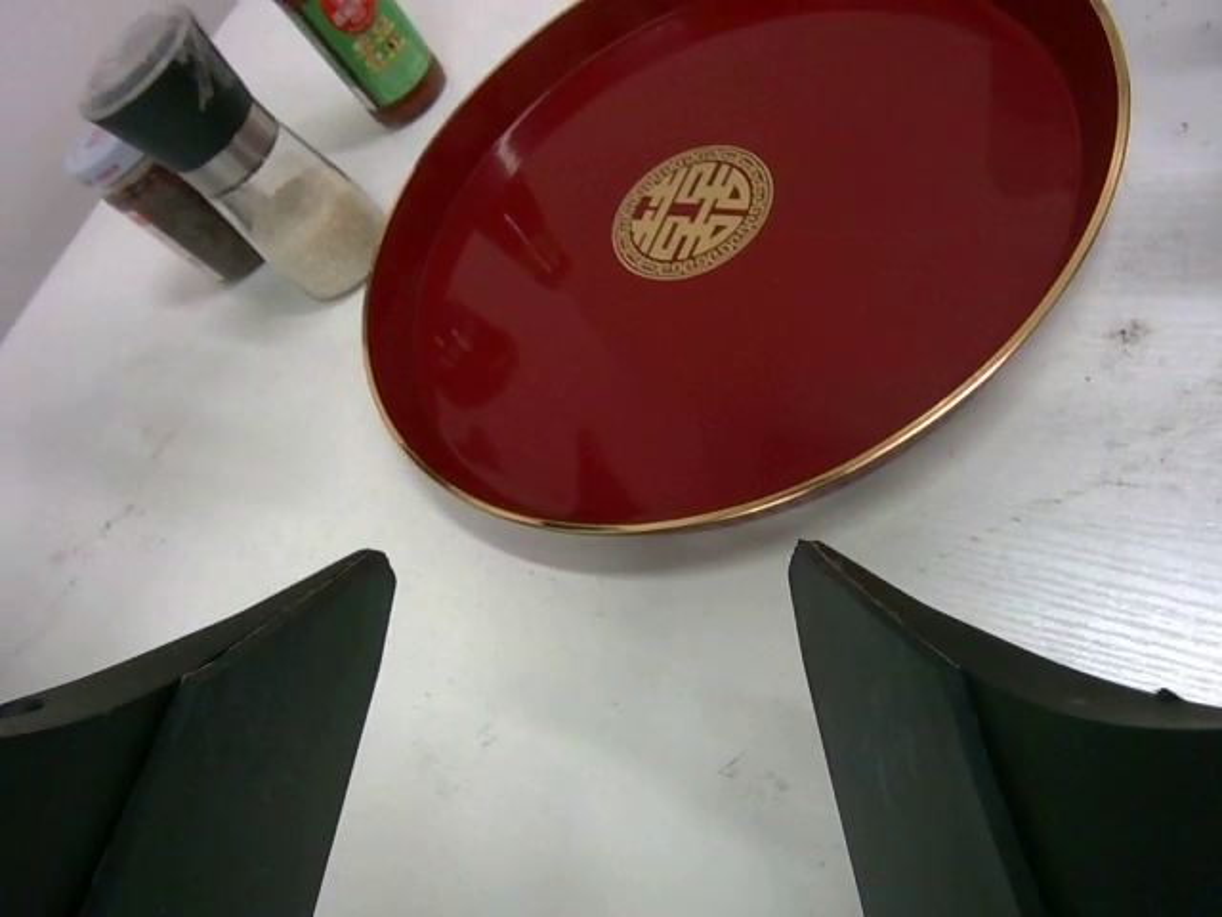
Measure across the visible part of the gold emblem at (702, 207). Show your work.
True size ≈ 6.9 cm
Edge pixels: (618, 254), (768, 171)
Size in pixels = sqrt((768 - 618)^2 + (254 - 171)^2) = 171 px
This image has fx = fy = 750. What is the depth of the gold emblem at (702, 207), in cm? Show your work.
Distance = focal length * true size / size in pixels = 750 * 6.9 / 171 = 30.3 cm
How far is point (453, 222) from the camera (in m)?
0.378
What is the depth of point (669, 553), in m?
0.254
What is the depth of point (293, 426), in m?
0.372
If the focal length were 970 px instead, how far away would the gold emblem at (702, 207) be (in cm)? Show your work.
Distance = focal length * true size / size in pixels = 970 * 6.9 / 171 = 39.1 cm
